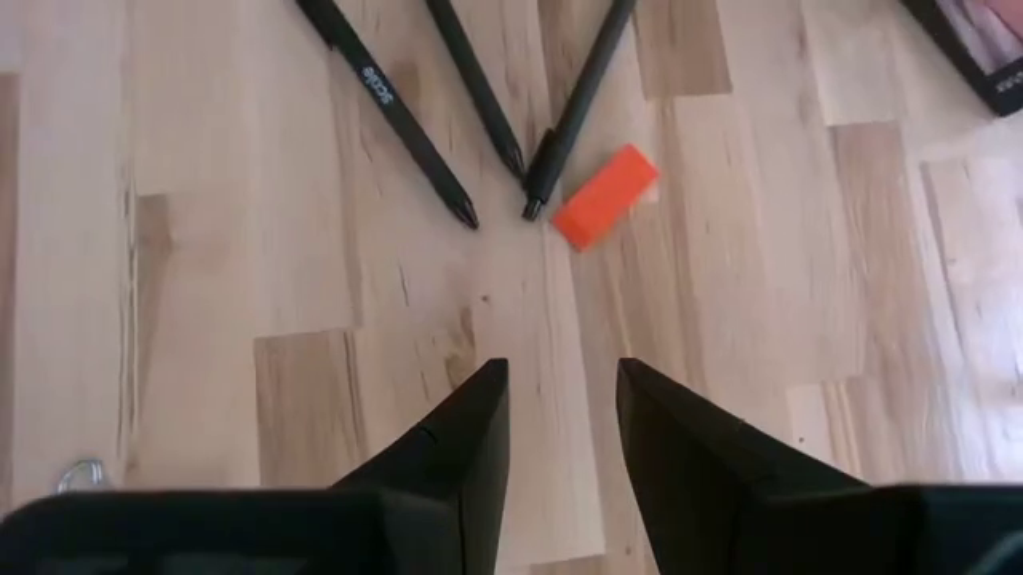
At its longest, the red eraser measures roughly 50 millimetres.
The camera is separated from the red eraser by 220 millimetres.
A gripper closing on the red eraser needs an opening of about 20 millimetres.
